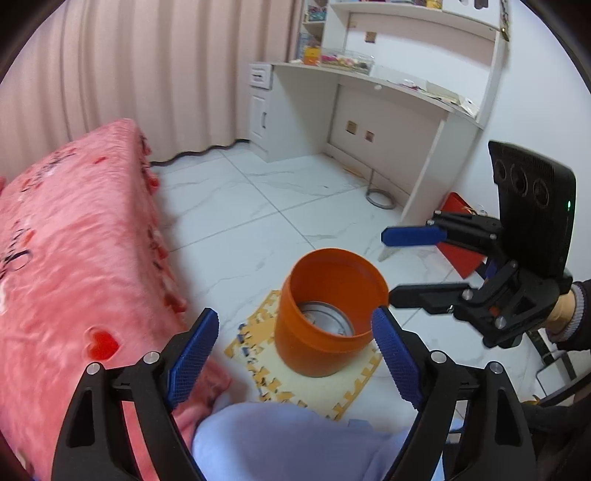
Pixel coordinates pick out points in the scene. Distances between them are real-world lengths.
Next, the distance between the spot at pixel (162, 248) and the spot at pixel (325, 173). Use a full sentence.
Measured in 3D, the distance from the spot at pixel (162, 248) to the spot at pixel (325, 173) is 1.217 m.
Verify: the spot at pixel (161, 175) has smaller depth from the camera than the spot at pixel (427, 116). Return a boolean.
false
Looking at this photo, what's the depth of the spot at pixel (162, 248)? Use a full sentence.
The depth of the spot at pixel (162, 248) is 0.581 m.
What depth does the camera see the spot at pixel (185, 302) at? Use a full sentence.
The spot at pixel (185, 302) appears at a camera distance of 0.510 m.
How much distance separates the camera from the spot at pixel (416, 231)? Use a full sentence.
The distance between the lens and the spot at pixel (416, 231) is 0.174 m.
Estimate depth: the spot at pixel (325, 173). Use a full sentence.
Looking through the camera, the spot at pixel (325, 173) is about 1.490 m away.
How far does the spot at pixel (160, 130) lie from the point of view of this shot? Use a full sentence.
From the viewpoint of this photo, the spot at pixel (160, 130) is 1.219 m away.
